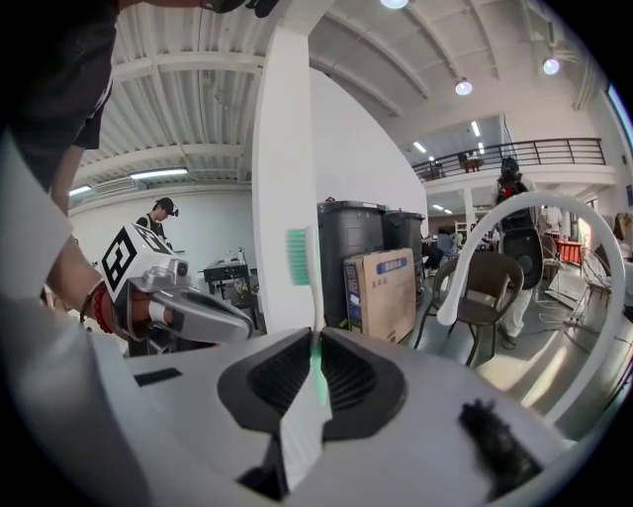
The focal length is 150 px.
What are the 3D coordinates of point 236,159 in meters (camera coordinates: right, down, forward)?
(-1.748, -2.007, 2.652)

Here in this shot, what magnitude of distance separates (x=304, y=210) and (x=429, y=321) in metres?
1.513

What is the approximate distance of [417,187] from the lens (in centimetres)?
309.2

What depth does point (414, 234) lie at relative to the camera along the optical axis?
1427 millimetres

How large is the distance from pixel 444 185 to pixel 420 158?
4.584ft

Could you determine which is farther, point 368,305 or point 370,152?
point 370,152

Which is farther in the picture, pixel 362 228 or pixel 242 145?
pixel 242 145

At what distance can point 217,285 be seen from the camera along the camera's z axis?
3110 millimetres

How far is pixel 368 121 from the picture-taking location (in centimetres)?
211.4

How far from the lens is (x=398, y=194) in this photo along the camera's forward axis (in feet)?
8.225

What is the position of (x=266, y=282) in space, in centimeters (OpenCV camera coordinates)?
(-19.2, 10.7, 52.7)

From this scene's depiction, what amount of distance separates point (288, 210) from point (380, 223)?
81.9 centimetres

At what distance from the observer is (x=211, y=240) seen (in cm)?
326.2

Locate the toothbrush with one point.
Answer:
(317, 297)

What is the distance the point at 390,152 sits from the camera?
2425 millimetres

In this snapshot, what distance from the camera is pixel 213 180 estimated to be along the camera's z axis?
10.264ft

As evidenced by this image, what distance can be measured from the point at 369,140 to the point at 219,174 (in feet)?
11.723

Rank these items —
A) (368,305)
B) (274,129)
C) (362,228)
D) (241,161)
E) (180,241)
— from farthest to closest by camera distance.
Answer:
(180,241) > (241,161) > (362,228) > (368,305) > (274,129)
